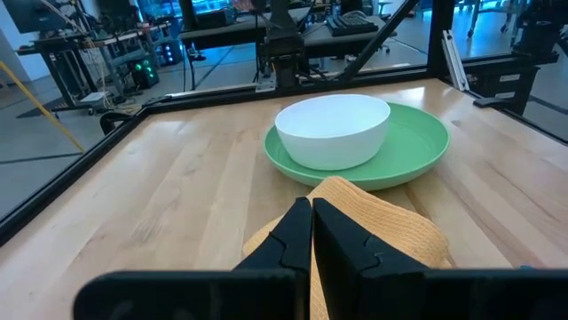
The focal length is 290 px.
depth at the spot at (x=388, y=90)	67 cm
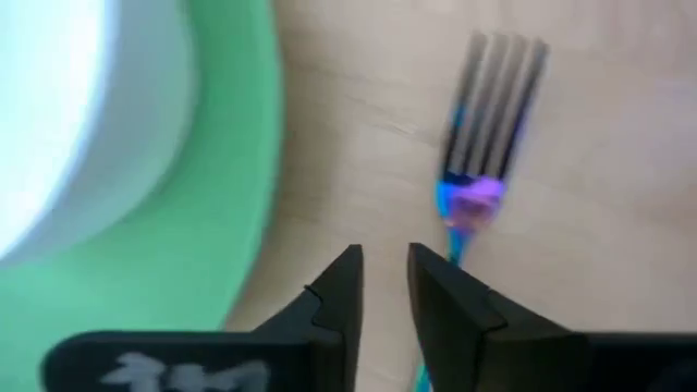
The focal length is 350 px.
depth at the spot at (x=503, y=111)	13 cm
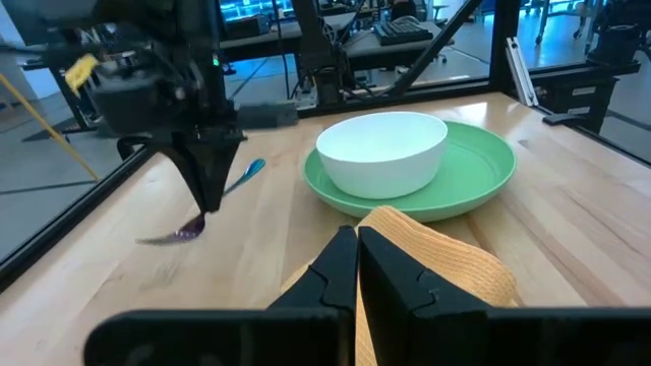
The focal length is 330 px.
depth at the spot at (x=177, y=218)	43 cm
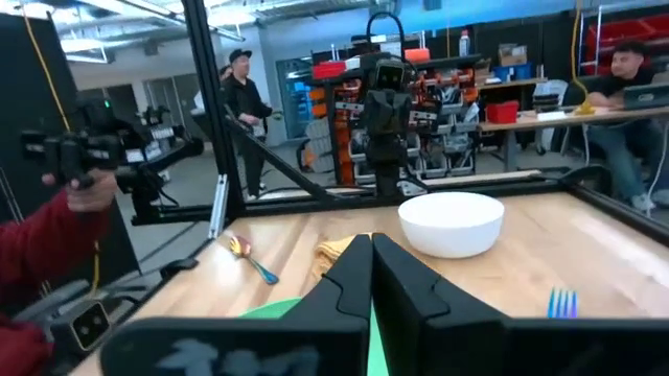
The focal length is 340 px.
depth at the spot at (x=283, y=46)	487 cm
